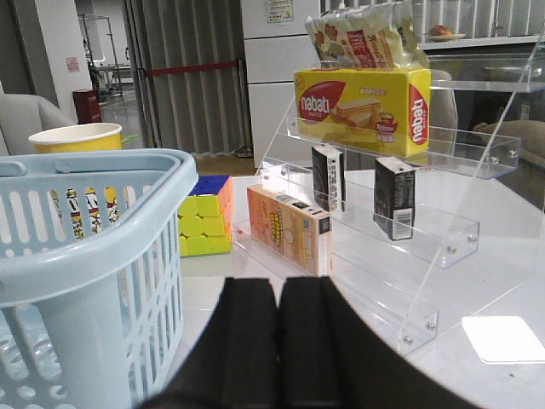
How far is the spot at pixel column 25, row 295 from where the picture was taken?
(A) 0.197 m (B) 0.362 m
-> (A) 0.197 m
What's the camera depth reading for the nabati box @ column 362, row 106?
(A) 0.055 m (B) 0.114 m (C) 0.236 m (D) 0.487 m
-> (D) 0.487 m
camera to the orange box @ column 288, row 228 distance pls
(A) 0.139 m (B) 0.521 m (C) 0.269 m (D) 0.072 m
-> (B) 0.521 m
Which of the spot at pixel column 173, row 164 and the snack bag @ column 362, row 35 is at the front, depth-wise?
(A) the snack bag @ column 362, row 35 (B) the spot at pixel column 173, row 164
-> (B) the spot at pixel column 173, row 164
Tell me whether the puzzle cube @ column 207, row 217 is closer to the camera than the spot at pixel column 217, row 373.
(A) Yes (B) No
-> (B) No
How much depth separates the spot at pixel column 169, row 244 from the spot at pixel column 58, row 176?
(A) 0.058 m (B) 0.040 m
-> (A) 0.058 m
